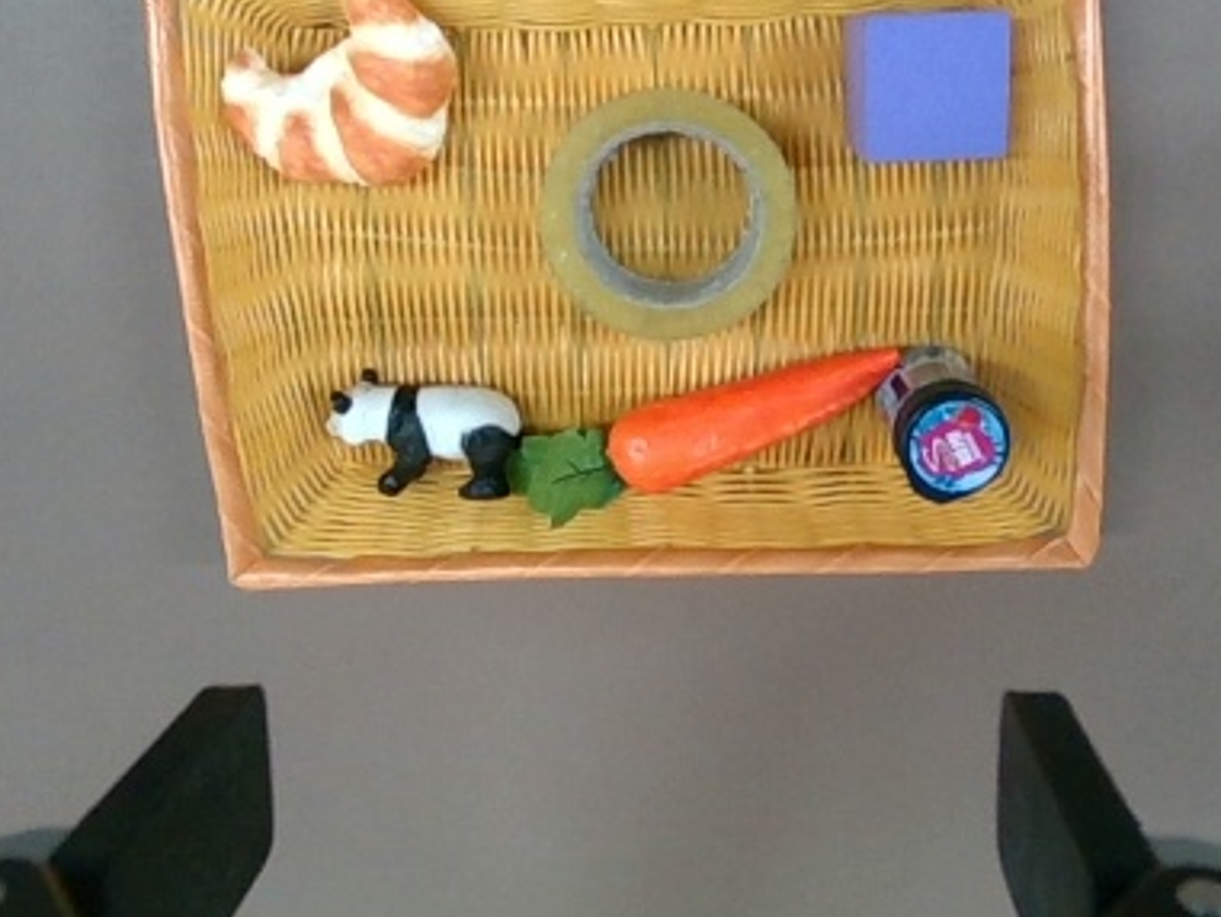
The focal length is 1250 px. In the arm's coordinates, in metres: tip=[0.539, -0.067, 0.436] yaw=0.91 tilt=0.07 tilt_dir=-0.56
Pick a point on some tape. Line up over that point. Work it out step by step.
Tape: at (648, 306)
Where the gripper would land: (683, 290)
Offset right in the image ≈ -0.016 m
Offset up in the image ≈ -0.004 m
Image right, in the arm's axes = (cos(yaw), sin(yaw)) = (cos(0.91), sin(0.91)) = (0.614, 0.790)
Image up, in the arm's axes = (-sin(yaw), cos(yaw)) = (-0.790, 0.614)
Move = offset right × image right + offset up × image up = -0.016 × (0.614, 0.790) + (-0.004) × (-0.790, 0.614) = (-0.007, -0.015) m
New position = tip + move = (0.539, -0.067) + (-0.007, -0.015) = (0.532, -0.082) m
Length of the move = √((-0.007)² + (-0.015)²) = 0.017 m
Lined up before moving (within 0.02 m)? 0.017 < 0.02, so yes
